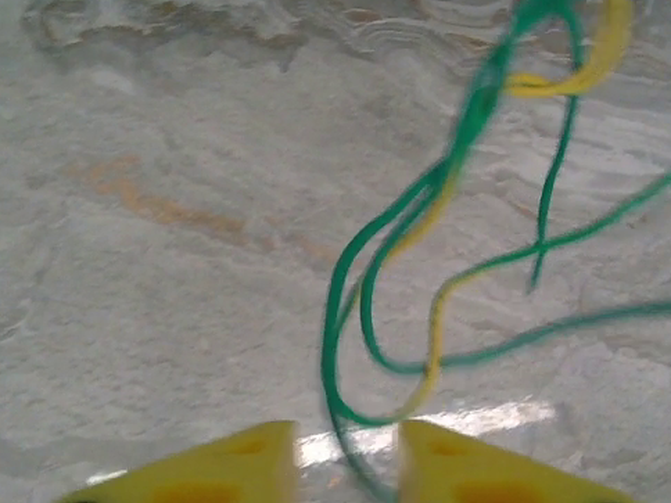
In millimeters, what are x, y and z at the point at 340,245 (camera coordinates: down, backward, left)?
(-2, -234, -2)

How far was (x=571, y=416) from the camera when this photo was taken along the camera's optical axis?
0.860 feet

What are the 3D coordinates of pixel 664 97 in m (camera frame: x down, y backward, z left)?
(-0.077, -0.267, -0.164)

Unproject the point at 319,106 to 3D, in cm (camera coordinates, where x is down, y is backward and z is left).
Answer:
(-6.1, -22.9, 0.7)

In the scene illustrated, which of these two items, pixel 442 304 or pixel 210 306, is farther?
pixel 442 304

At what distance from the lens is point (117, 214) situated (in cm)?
21.4

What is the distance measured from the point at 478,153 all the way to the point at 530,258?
55mm

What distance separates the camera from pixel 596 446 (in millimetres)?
266

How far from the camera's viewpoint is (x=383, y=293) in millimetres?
239

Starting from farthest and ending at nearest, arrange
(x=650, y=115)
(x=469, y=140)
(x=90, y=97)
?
(x=650, y=115)
(x=469, y=140)
(x=90, y=97)

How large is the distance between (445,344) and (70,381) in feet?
0.517

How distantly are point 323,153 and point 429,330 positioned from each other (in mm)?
91

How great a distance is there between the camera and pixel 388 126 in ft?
0.775

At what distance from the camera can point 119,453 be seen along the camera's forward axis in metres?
0.217

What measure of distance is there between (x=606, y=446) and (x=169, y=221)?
0.765ft

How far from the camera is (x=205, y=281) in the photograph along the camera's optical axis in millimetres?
222

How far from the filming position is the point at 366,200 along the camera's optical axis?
0.773 feet

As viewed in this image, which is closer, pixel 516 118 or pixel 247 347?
pixel 247 347

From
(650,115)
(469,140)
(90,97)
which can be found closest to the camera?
(90,97)

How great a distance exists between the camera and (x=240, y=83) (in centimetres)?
22.2

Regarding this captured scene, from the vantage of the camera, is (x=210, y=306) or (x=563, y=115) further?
(x=563, y=115)

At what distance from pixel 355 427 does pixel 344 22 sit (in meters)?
0.175

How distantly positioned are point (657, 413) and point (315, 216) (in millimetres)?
202
